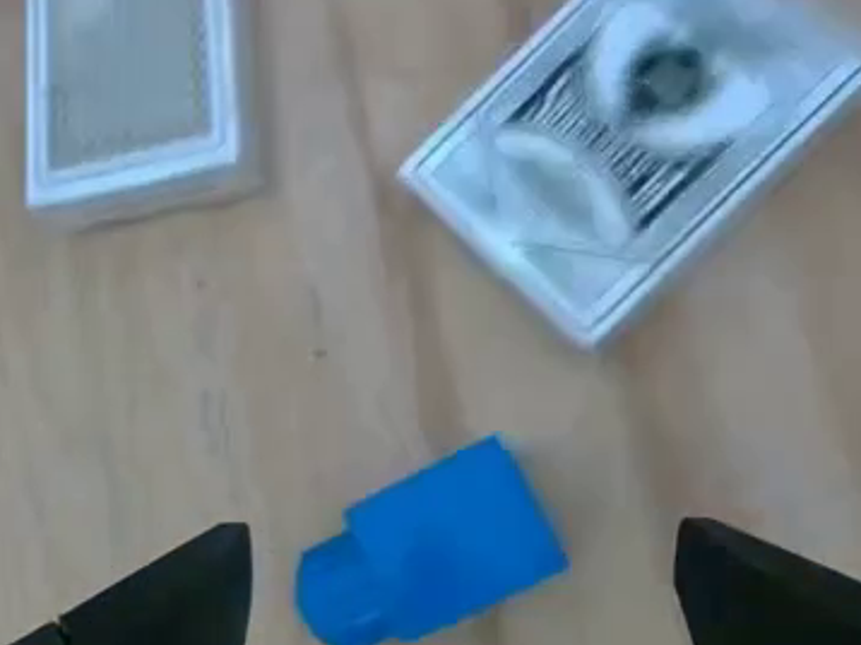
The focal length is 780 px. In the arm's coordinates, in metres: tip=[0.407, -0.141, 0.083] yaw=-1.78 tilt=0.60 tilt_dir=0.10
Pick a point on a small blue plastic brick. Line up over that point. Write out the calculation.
Small blue plastic brick: at (446, 545)
Where the gripper would land: (490, 557)
Error right in the image ≈ -0.010 m
Error up in the image ≈ 0.003 m
Image right, in the arm's axes = (cos(yaw), sin(yaw)) = (cos(-1.78), sin(-1.78)) = (-0.208, -0.978)
Image up, in the arm's axes = (-sin(yaw), cos(yaw)) = (0.978, -0.208)
Move = error right × image right + error up × image up = -0.010 × (-0.208, -0.978) + 0.003 × (0.978, -0.208) = (0.005, 0.009) m
New position = tip + move = (0.407, -0.141) + (0.005, 0.009) = (0.412, -0.132) m
Length of the move = √(0.005² + 0.009²) = 0.010 m
Lined up before the move (within 0.02 m)? 0.010 < 0.02, so yes
